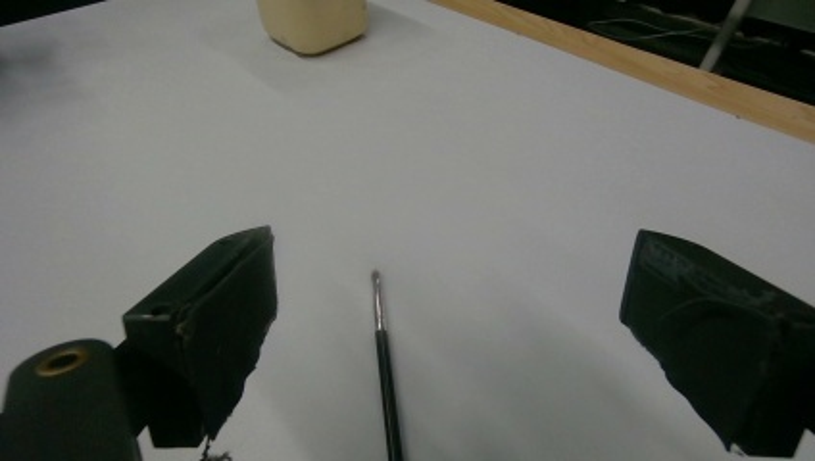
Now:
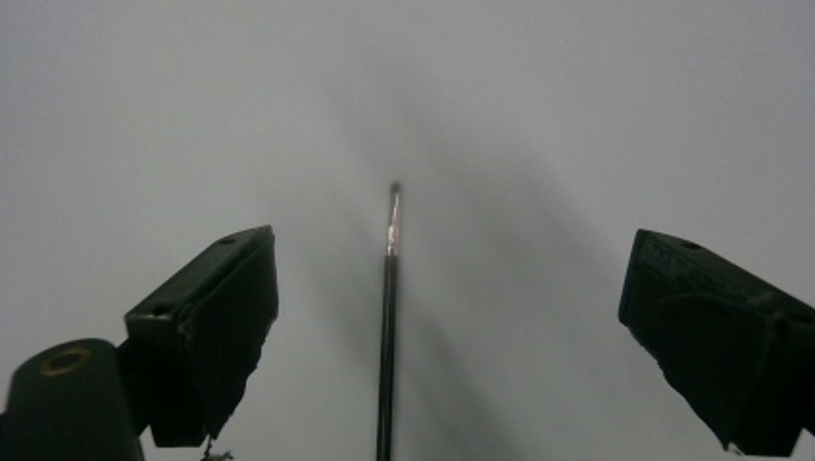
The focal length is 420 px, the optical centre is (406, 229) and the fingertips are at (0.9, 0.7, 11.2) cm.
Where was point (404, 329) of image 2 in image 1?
[401, 386]
